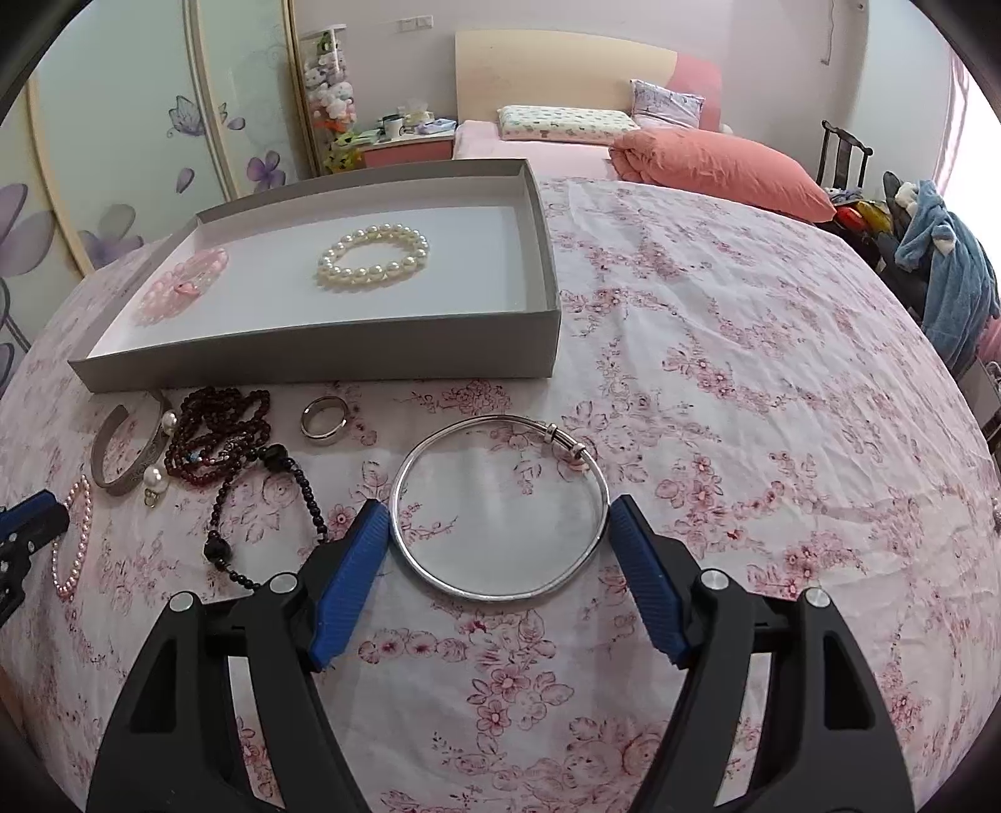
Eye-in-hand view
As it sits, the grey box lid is 3.1 centimeters tall.
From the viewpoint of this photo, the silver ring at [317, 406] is 14.9 centimeters away.
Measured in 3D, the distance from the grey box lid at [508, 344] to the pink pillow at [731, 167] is 114.4 centimeters.
